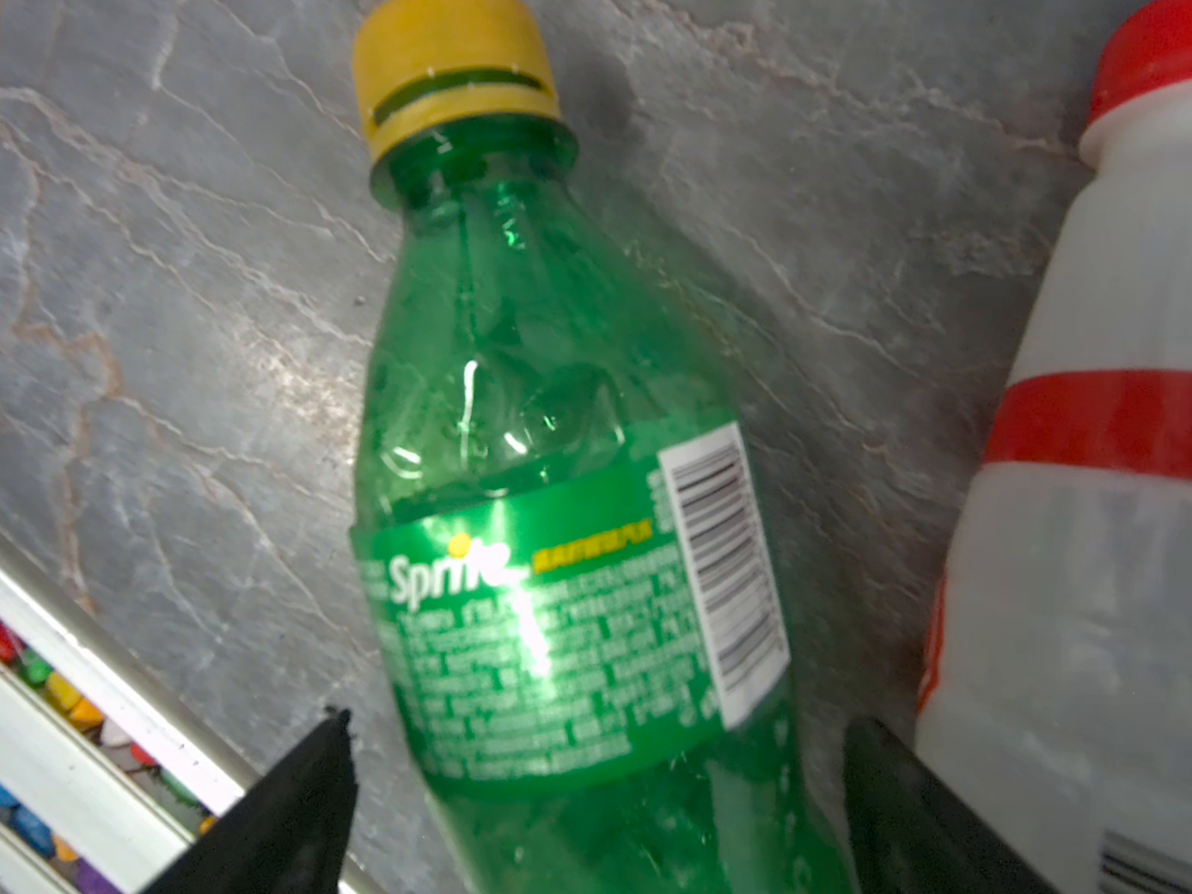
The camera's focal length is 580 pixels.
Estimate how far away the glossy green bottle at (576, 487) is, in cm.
7.2
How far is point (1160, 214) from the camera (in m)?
0.089
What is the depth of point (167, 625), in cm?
12.9
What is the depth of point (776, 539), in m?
0.123
